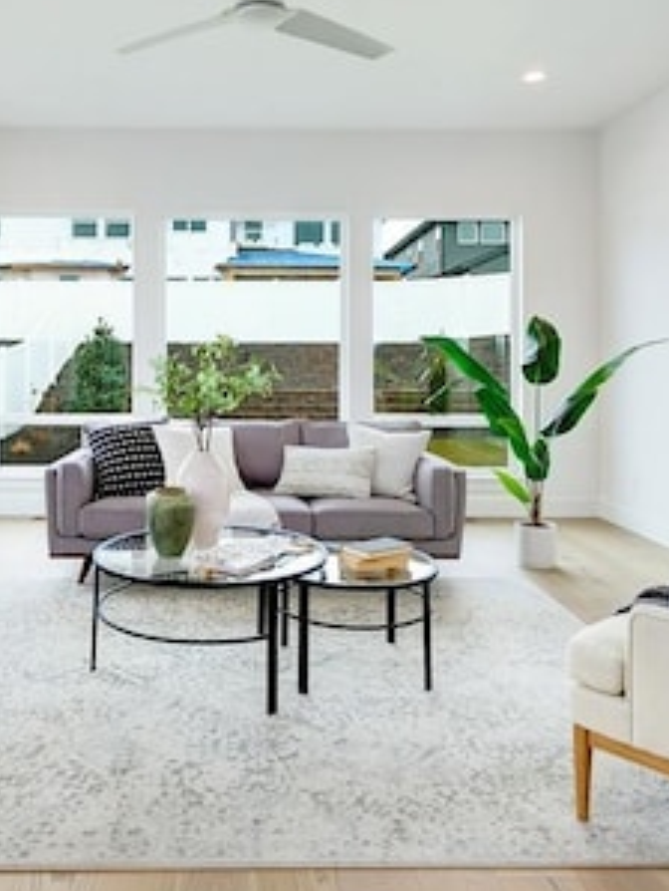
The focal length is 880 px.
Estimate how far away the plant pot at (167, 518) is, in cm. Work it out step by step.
Opposite edges: (170, 486), (170, 560)
True span ≈ 27.8 cm
Apparent span = 560 − 486 = 74 px
Depth = focal length × true span / apparent span = 880 × 27.8 / 74 = 330.6 cm
